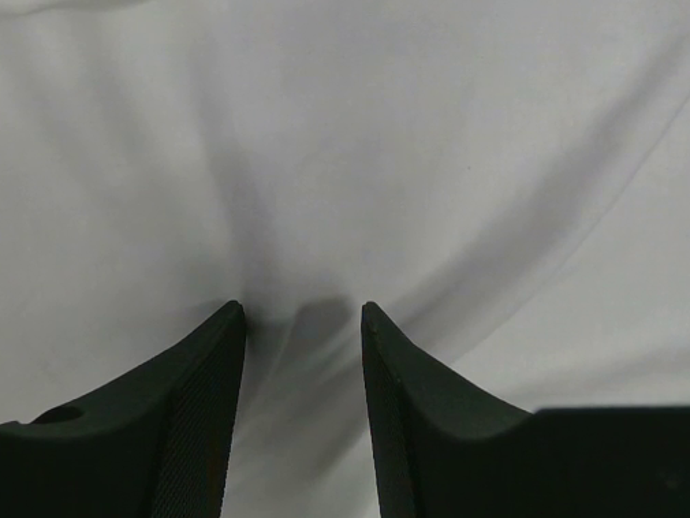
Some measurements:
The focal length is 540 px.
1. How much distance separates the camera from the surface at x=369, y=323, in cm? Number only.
12.6
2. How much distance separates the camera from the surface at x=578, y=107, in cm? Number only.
16.1
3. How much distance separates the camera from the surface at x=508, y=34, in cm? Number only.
15.0
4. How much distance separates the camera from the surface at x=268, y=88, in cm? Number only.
13.8
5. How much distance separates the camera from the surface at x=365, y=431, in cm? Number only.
17.3
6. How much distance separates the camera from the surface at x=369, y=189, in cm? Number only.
15.2
